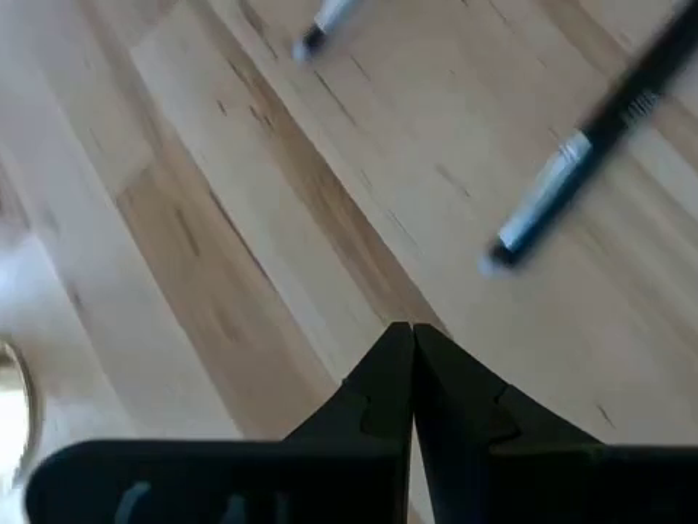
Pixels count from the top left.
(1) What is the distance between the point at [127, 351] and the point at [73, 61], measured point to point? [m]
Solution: Around 0.143 metres.
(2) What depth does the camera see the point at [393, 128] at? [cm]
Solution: I'd estimate 16.9 centimetres.
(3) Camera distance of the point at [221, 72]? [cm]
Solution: I'd say 20.0 centimetres.
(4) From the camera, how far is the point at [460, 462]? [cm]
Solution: Maybe 6.9 centimetres.
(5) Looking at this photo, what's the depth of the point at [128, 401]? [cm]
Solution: Roughly 20.2 centimetres from the viewpoint.
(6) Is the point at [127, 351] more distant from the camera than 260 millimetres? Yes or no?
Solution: no
